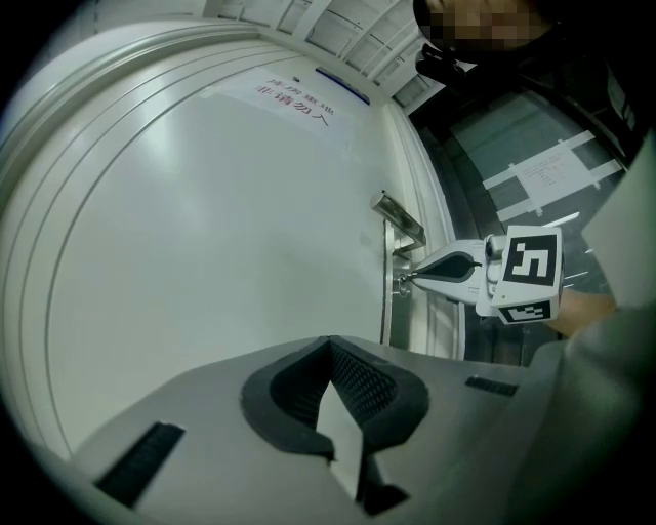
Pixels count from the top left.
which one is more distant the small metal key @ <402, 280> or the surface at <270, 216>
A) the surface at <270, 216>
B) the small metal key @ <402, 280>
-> B) the small metal key @ <402, 280>
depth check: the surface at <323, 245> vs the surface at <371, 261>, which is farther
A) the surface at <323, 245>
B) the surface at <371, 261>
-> B) the surface at <371, 261>
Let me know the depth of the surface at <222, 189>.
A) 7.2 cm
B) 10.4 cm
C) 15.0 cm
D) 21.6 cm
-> C) 15.0 cm
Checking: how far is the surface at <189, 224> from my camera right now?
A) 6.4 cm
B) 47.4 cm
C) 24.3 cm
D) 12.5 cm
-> D) 12.5 cm
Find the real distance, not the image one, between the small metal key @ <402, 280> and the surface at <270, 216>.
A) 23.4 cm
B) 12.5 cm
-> A) 23.4 cm
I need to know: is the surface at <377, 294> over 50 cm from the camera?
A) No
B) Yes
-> A) No
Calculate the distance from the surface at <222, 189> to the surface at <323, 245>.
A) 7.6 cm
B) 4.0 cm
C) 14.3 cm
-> C) 14.3 cm
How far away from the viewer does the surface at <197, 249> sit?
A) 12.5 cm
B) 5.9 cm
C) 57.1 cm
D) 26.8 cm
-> A) 12.5 cm
